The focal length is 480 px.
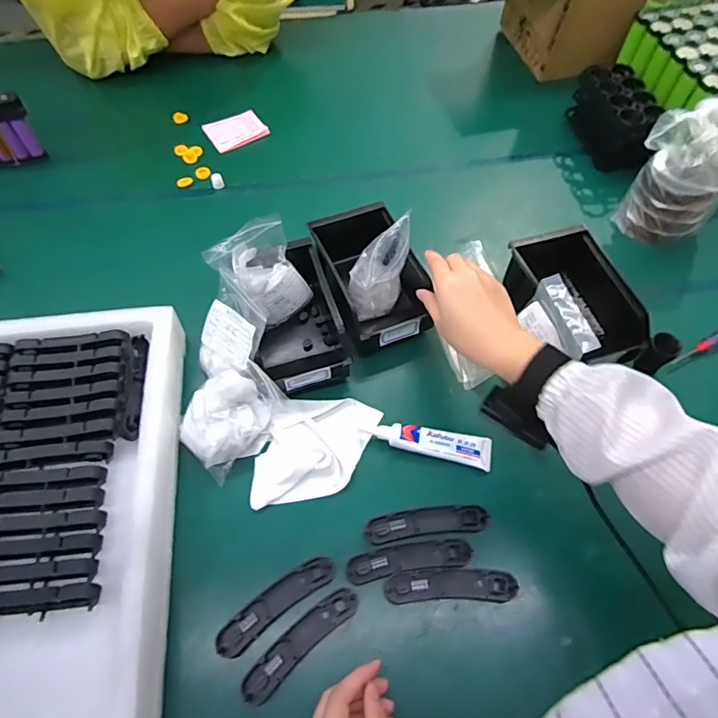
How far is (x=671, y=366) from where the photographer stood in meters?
0.61

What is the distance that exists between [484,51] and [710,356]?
0.78m

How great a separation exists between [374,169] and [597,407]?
21.55 inches

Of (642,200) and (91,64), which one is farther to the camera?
(91,64)

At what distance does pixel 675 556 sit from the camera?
345 mm

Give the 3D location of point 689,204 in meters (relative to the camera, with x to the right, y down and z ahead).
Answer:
(0.432, -0.202, 0.633)

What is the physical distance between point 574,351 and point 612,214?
1.102 ft

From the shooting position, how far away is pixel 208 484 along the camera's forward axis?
51.7 centimetres

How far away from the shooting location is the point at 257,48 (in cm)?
92.3

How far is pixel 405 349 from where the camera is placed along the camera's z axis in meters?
0.63

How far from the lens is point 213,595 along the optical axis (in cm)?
46.6

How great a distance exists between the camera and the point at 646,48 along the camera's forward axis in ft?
2.44

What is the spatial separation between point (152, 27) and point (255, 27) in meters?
0.18

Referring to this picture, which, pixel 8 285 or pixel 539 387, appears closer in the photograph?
pixel 539 387

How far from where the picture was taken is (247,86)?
90.1 centimetres

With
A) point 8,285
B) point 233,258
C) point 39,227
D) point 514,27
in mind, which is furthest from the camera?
point 514,27

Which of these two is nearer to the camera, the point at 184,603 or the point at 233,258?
the point at 184,603

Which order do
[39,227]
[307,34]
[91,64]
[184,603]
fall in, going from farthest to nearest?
[307,34], [91,64], [39,227], [184,603]

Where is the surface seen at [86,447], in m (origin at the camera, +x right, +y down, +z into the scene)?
(-0.281, 0.091, 0.500)

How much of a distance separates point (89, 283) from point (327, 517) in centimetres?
41.6

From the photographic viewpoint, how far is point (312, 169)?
77.3 cm

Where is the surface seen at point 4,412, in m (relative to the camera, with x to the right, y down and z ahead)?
(-0.379, 0.058, 0.518)

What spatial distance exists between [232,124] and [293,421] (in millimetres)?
567
